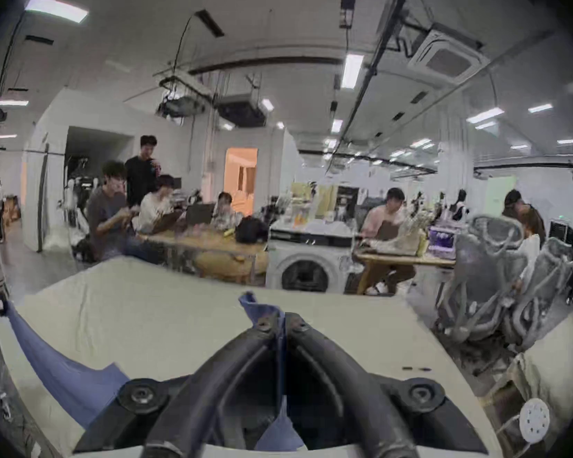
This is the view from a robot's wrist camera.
### closer one? the point at <360, 211> / the point at <318, 268>
A: the point at <360, 211>
B: the point at <318, 268>
B

### Could you check which is nearer to the camera, the point at <199, 315> or the point at <173, 116>?
A: the point at <199, 315>
B: the point at <173, 116>
A

### Camera distance of the point at <251, 196>?
A: 2.9 meters
B: 1.3 meters
C: 6.2 meters
C

### Given 0.6 meters, is the point at <254, 232> nearer the camera than that?
A: No
B: Yes
A

### What distance is the point at <349, 326> from the camera at?
A: 1.1 meters
B: 0.8 meters
B

